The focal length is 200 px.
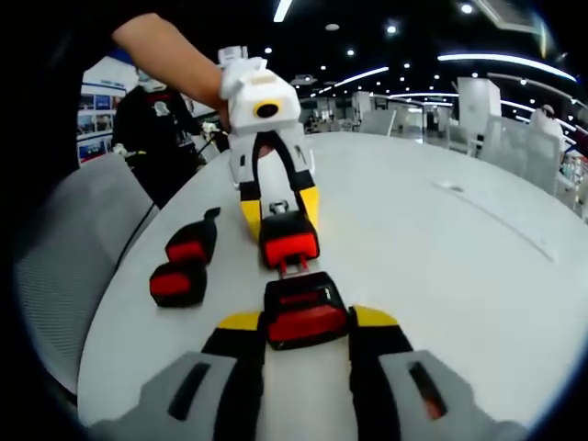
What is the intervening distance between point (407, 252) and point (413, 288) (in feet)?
0.16

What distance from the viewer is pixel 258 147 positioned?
20.7 cm

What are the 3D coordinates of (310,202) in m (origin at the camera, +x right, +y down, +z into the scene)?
(0.010, -0.024, 0.210)

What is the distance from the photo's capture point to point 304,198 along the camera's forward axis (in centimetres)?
20.8

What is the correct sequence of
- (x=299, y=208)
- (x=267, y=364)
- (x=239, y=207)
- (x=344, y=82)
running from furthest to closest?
(x=344, y=82) > (x=239, y=207) > (x=299, y=208) > (x=267, y=364)

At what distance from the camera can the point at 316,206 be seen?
0.693 feet

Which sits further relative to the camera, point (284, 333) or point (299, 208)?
point (299, 208)

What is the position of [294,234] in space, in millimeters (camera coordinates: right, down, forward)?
(-6, 8, 162)

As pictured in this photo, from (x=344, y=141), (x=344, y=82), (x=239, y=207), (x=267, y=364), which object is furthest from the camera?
(x=344, y=82)

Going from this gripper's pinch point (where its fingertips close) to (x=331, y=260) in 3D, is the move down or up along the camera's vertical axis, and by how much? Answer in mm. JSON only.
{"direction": "up", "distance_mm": 29}

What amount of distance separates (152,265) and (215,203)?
181 millimetres

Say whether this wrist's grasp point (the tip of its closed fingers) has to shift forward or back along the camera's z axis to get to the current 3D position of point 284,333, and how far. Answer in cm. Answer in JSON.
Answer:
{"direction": "back", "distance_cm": 2.9}

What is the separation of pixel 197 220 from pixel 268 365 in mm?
263

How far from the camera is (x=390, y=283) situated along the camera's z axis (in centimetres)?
14.2

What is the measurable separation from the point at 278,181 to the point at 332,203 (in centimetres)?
17.3

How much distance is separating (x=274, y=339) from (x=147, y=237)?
1.004 ft

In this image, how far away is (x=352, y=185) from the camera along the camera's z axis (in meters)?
0.35

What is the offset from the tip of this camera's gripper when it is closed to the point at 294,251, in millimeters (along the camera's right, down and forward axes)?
(-10, -40, 37)

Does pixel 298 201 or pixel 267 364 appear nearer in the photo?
pixel 267 364

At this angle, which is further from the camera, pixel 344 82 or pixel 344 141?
pixel 344 82

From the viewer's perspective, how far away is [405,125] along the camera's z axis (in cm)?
475.0

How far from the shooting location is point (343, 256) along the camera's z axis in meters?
0.18

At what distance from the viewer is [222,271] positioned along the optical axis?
177 mm

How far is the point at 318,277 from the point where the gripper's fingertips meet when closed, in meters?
0.03

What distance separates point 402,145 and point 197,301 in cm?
95.3

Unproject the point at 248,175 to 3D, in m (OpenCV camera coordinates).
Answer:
(-0.057, -0.053, 0.198)

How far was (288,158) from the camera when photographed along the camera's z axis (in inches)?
8.17
